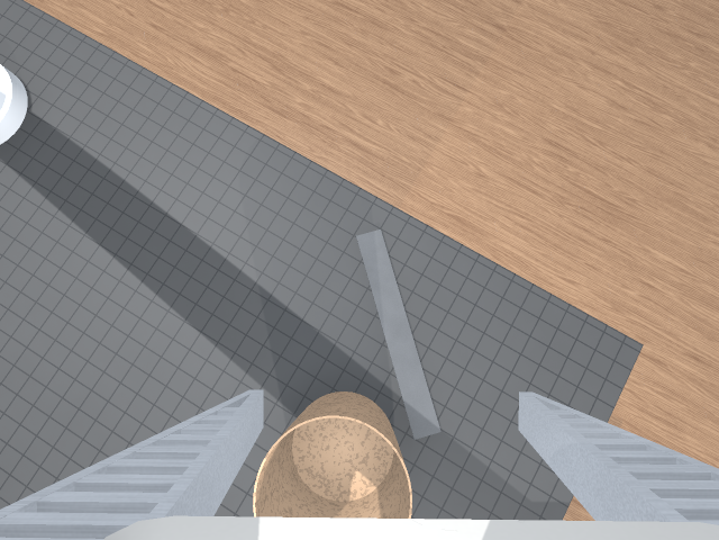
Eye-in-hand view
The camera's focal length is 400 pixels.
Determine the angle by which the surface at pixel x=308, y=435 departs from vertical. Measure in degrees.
90

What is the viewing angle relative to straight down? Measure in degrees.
10

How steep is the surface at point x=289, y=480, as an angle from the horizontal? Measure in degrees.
89

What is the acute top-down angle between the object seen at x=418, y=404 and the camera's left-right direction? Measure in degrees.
74

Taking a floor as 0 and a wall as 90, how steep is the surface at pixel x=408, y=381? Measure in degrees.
0

